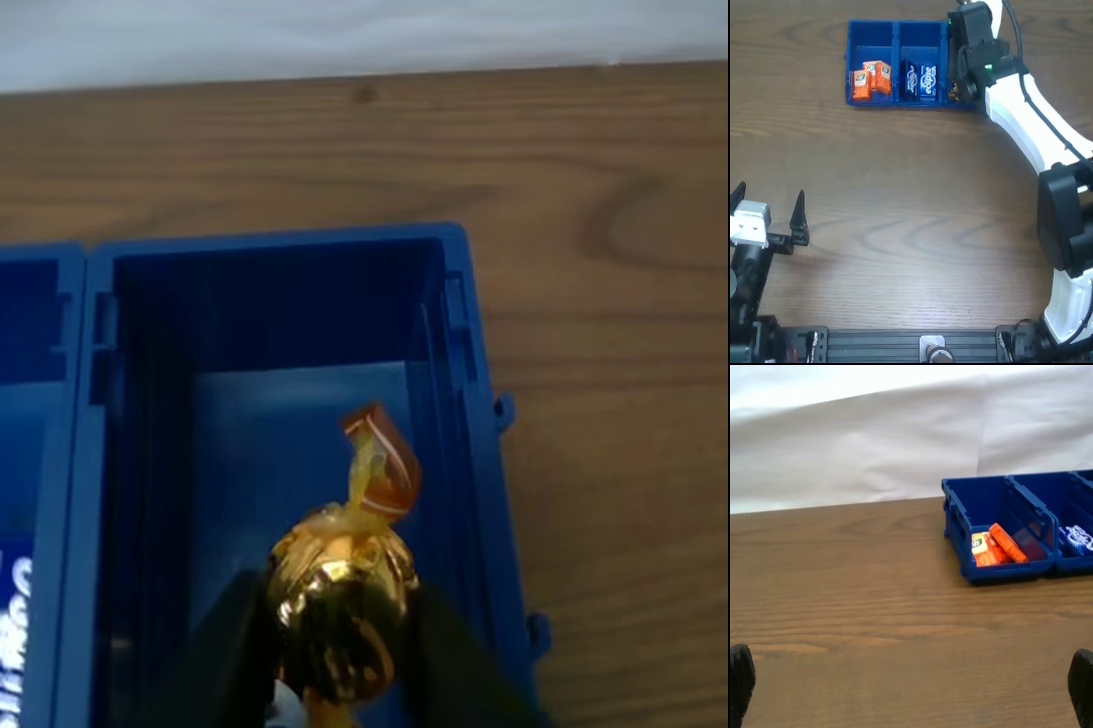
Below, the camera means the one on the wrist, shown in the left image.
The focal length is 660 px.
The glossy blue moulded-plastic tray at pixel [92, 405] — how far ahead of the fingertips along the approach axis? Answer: roughly 60 millimeters
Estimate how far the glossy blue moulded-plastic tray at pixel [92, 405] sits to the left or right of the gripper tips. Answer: left: 65 millimeters
